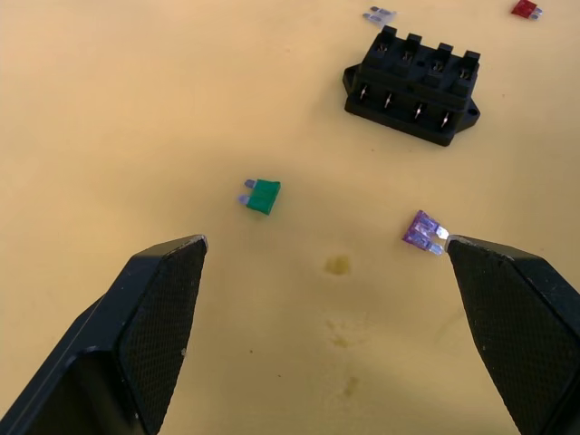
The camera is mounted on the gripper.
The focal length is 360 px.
How far from the camera would you say the spot at pixel (473, 82) is?
=> That's 18.9 cm.
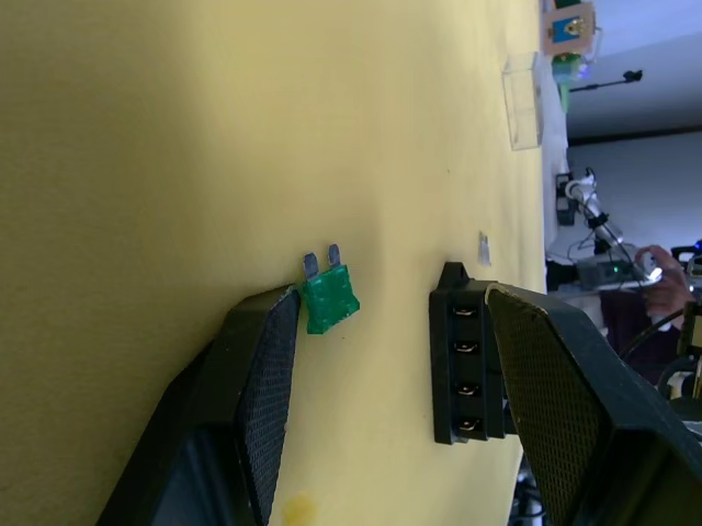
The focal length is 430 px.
How far from the camera would you say the spot at pixel (339, 273) is?
=> That's 10.3 cm.
